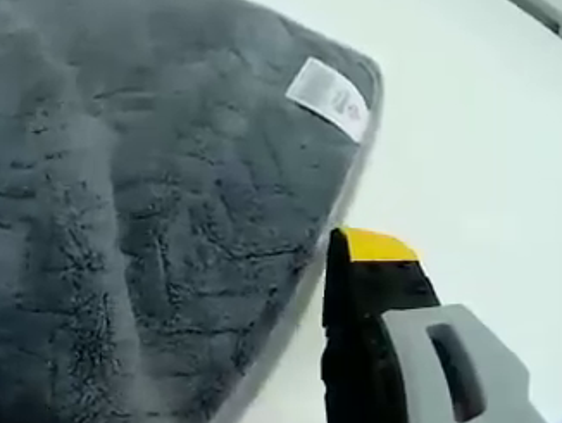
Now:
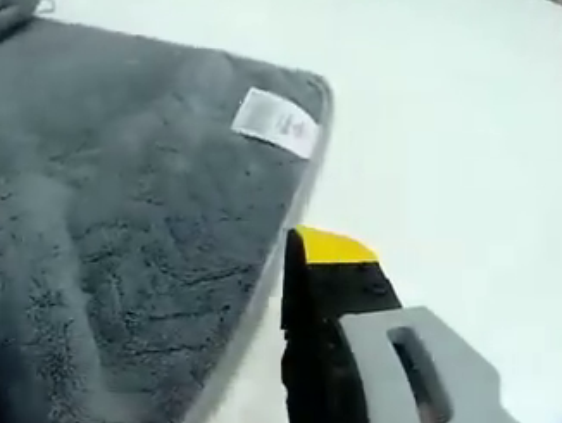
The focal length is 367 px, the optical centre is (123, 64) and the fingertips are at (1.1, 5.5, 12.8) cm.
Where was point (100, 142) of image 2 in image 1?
[153, 86]
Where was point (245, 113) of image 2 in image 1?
[301, 82]
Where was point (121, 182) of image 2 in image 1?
[173, 133]
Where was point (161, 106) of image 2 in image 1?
[218, 58]
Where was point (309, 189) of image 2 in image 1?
[358, 174]
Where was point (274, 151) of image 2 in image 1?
[328, 128]
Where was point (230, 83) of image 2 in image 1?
[287, 48]
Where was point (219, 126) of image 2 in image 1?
[276, 91]
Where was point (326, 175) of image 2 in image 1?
[374, 162]
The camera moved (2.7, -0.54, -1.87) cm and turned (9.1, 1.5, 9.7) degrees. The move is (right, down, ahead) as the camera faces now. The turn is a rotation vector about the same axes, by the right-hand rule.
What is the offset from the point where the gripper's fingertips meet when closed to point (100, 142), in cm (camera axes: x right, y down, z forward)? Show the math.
Same point in image 1: (153, 86)
Lens distortion: small
With the camera's turn undone = (153, 86) rotated by (-9.1, -1.5, -9.7) degrees = (152, 140)
Parallax in x = 152 - 100 = 52 px
Pixels from centre = 152 - 123 = 29 px
Depth = (focal length * move right - pixels from centre * move ahead) / parallax = (367 * 2.7 - 29 * (-1.87)) / 52 = (990.9 - (-54.23)) / 52 = 1045.13 / 52 = 20.1 cm
Right of the camera = (x - centre x) * depth / focal length = (100 - 123) * 20.1 / 367 = -1.3 cm
Down from the camera = (y - centre y) * depth / focal length = (142 - 64) * 20.1 / 367 = 4.3 cm
Offset = (right, down, depth) - fingertips = (-1.3, 4.3, 20.1) - (1.1, 5.5, 12.8) = (-2.4, -1.2, 7.3) cm
Between the fingers? no
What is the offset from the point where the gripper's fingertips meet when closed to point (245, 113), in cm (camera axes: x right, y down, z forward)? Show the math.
Same point in image 1: (301, 82)
Lens distortion: too large to triangulate
Depth by eye: about 21.5 cm
Right of the camera: about 7.5 cm
Down from the camera: about 3.0 cm
Offset = (right, down, depth) - fingertips = (7.5, 3.0, 21.5) - (1.1, 5.5, 12.8) = (6.4, -2.5, 8.7) cm
Between the fingers? no
